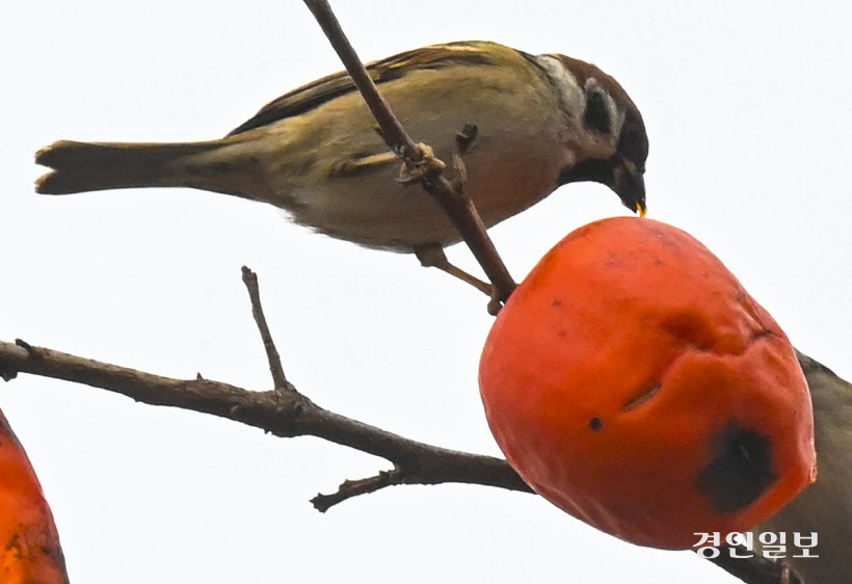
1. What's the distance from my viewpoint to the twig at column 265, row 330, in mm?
316 millimetres
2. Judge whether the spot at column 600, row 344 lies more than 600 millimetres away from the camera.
No
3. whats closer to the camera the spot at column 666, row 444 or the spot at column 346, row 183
The spot at column 666, row 444
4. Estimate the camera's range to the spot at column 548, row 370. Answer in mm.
263 millimetres
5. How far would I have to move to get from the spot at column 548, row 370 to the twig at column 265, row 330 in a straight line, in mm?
76 millimetres
